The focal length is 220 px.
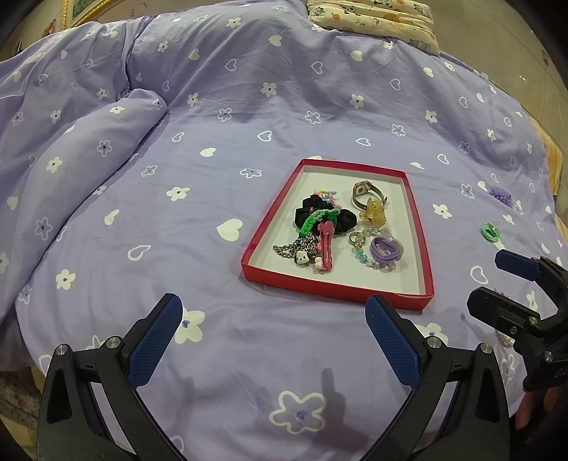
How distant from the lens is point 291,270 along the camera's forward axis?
0.26 meters

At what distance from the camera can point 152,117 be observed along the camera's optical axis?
521mm

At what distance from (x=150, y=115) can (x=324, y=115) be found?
19.89 inches

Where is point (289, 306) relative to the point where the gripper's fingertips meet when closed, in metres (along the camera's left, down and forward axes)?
(-0.016, 0.040, 0.082)

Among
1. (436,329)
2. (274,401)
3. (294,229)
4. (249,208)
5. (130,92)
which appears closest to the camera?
(274,401)

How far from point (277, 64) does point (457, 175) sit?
555mm

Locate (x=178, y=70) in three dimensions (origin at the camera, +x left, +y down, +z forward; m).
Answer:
(0.299, -0.505, 0.492)

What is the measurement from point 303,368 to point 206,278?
0.15 m

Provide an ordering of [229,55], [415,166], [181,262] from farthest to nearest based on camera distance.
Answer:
[229,55]
[415,166]
[181,262]

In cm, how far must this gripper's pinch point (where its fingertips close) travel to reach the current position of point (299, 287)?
9.9

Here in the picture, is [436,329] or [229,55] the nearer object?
[436,329]

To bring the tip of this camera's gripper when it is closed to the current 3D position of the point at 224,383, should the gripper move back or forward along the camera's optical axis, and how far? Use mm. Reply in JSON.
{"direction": "forward", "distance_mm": 23}

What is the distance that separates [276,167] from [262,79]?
28.7 centimetres

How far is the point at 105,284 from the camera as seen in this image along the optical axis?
225 mm

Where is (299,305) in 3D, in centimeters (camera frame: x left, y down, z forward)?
(-2.5, 7.3, 21.3)

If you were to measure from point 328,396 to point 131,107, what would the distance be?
0.74 metres

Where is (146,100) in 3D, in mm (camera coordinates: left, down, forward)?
(399, -413, 505)

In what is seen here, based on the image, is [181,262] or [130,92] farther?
[130,92]

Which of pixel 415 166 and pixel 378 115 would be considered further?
pixel 378 115

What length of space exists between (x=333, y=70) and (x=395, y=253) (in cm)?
51.9

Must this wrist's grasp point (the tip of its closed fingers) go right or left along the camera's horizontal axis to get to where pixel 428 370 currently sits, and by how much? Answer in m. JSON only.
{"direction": "right", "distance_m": 0.053}

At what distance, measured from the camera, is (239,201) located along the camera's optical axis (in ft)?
1.15

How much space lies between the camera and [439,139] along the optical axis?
467 mm

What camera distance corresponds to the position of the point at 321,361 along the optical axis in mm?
161

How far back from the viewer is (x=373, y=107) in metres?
0.49

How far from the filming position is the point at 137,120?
18.59 inches

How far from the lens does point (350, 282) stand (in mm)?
233
